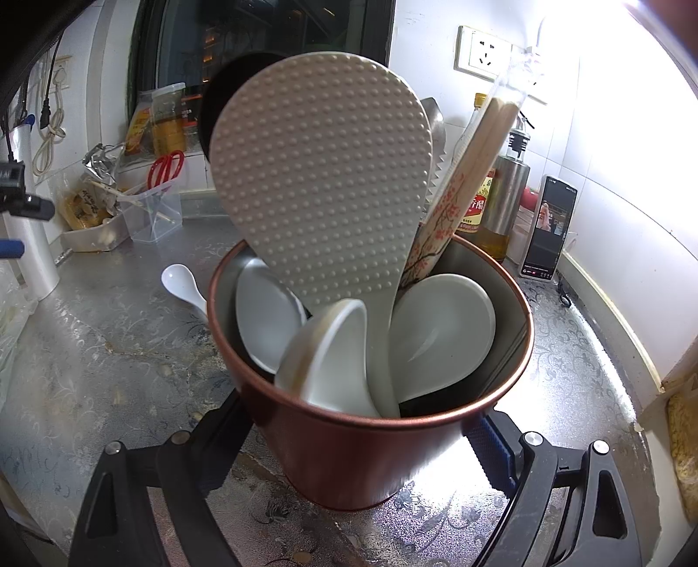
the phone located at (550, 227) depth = 33.0 centimetres.
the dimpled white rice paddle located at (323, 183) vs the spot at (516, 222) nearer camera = The dimpled white rice paddle located at (323, 183).
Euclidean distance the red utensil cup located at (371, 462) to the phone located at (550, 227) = 43.4 centimetres.
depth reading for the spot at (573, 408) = 19.6 centimetres.
